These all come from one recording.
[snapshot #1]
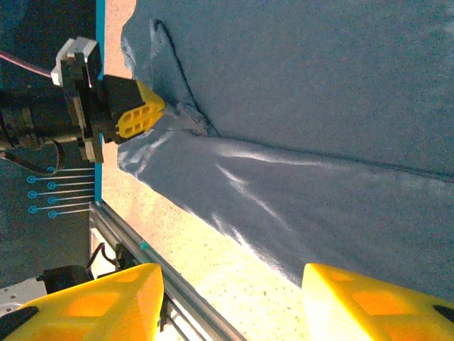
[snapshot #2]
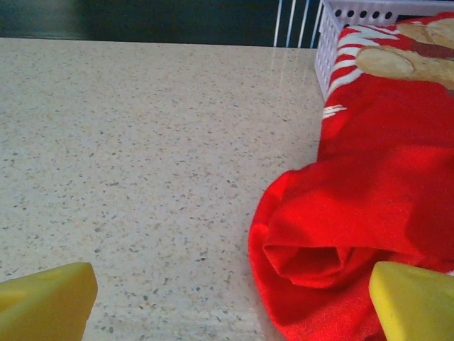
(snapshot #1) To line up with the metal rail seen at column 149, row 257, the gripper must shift left.
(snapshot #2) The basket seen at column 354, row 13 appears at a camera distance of 13 in.
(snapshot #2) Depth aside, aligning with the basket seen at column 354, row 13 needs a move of 6 in to the right and 4 in up.
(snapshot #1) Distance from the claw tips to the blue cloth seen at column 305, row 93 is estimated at 7 in.
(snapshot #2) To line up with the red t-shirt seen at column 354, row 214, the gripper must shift right.
